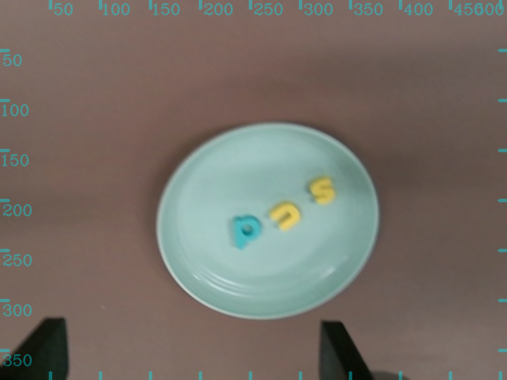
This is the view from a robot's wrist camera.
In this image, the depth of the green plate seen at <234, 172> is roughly 0.384 meters.
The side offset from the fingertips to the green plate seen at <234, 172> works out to 0.021 meters to the right.
